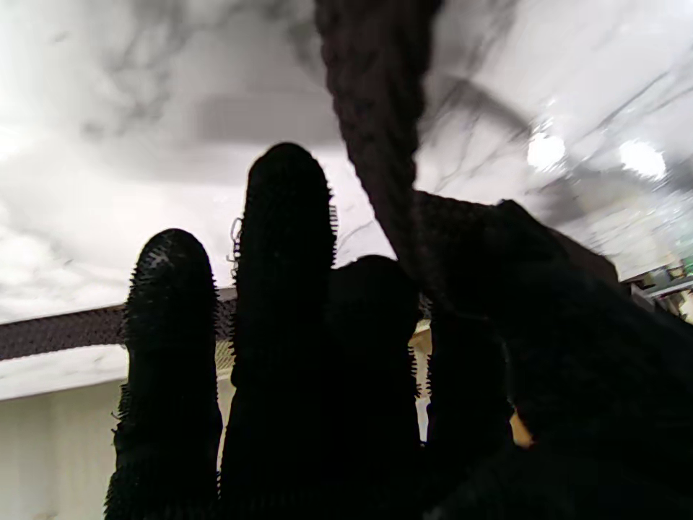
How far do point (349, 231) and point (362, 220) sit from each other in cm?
1.3

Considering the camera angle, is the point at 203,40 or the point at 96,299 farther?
the point at 96,299

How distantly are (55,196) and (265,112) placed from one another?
76mm

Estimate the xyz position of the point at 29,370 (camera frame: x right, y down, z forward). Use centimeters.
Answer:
(-25.2, 8.7, 31.6)

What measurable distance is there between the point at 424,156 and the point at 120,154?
0.11 metres

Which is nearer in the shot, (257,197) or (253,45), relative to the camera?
(257,197)

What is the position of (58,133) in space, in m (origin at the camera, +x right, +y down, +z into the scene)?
(-0.078, -0.034, 0.109)

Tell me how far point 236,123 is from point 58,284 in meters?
0.14

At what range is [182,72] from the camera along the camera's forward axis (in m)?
0.10

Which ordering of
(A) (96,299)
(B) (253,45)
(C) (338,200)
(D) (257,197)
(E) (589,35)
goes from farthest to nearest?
(A) (96,299), (C) (338,200), (E) (589,35), (B) (253,45), (D) (257,197)

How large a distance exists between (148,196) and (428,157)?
111mm

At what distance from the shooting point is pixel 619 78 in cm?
14.8

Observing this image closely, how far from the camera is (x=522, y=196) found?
23.8cm

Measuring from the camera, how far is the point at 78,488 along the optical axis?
0.42 meters

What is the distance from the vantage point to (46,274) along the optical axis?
0.18 metres

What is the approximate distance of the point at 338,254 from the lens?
0.813ft

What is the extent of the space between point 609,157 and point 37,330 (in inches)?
13.51

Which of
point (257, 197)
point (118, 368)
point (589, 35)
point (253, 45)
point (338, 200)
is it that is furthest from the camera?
point (118, 368)

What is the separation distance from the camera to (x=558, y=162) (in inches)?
8.14

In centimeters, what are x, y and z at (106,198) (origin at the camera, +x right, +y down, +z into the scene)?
(-8.4, -2.2, 14.0)

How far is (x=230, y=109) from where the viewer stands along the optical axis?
0.381 feet

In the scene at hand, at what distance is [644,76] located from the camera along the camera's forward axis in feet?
0.50

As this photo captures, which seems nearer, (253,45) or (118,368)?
(253,45)
